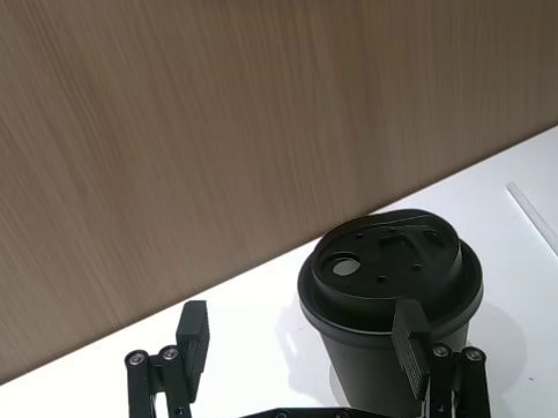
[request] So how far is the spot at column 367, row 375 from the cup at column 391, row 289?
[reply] 5.0 cm
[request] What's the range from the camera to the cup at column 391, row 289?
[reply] 20.2 cm
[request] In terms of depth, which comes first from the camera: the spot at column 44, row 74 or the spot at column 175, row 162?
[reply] the spot at column 44, row 74
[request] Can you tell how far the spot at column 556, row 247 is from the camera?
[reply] 37.0 cm
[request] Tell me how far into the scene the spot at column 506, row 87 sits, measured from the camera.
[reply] 47.4 cm
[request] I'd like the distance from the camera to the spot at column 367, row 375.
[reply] 22.1 cm
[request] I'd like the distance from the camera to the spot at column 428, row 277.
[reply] 20.6 cm
